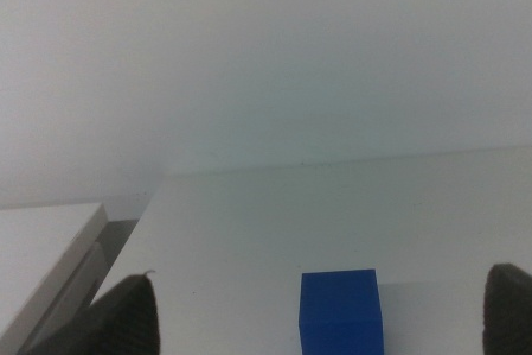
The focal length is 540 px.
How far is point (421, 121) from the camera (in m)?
0.61
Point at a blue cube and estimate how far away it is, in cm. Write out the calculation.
Location: (339, 314)
Opposite edges: (300, 330), (382, 325)
Span in pixels = sqrt((382 - 300)^2 + (330 - 325)^2) = 82 px
True span: about 4.7 cm
Depth = focal length * true span / span in pixels = 540 * 4.7 / 82 = 31.0 cm
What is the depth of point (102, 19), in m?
0.56
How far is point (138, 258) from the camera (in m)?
0.49
